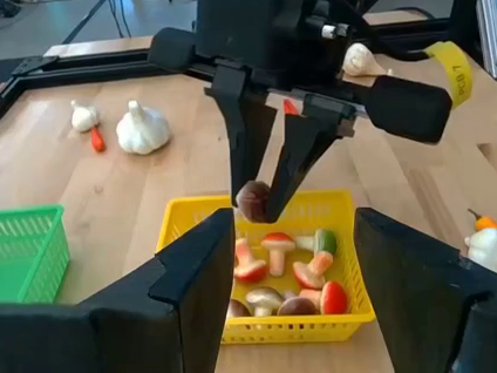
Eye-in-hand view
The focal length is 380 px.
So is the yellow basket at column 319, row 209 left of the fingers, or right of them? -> Right
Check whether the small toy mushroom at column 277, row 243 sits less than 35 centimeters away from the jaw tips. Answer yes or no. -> Yes
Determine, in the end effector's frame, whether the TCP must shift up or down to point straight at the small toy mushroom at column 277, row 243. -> Down
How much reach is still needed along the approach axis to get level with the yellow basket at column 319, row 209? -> 191 millimeters
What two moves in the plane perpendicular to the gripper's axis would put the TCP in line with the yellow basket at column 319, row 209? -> 38 millimeters right, 88 millimeters down
